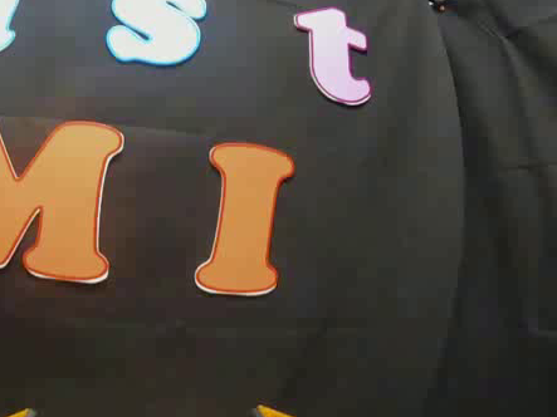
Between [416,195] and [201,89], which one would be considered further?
[416,195]

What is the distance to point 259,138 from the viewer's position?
77.6 cm

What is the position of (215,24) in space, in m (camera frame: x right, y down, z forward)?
(-0.096, -0.422, 0.738)

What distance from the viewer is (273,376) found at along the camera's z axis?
0.822 m

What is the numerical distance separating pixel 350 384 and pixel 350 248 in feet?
1.147

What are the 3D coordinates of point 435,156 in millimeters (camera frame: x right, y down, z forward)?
(394, -144, 933)

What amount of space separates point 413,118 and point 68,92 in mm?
753

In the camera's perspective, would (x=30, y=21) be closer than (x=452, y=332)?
Yes

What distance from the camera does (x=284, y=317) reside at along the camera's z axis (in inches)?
32.32

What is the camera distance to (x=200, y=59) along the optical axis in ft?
2.374

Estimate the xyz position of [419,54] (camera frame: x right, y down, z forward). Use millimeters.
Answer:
(399, -442, 945)

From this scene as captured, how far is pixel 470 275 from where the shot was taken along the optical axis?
0.874 metres

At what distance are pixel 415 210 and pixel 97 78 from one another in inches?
28.90

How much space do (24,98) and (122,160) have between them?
8.75 inches

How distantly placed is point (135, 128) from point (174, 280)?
323 mm

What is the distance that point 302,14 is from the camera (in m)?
0.819

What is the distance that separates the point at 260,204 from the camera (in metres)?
0.778

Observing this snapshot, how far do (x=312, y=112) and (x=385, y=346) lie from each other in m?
0.598

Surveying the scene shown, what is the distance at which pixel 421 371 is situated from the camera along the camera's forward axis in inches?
35.23

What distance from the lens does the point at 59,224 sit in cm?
61.3

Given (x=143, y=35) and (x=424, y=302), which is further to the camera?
(x=424, y=302)
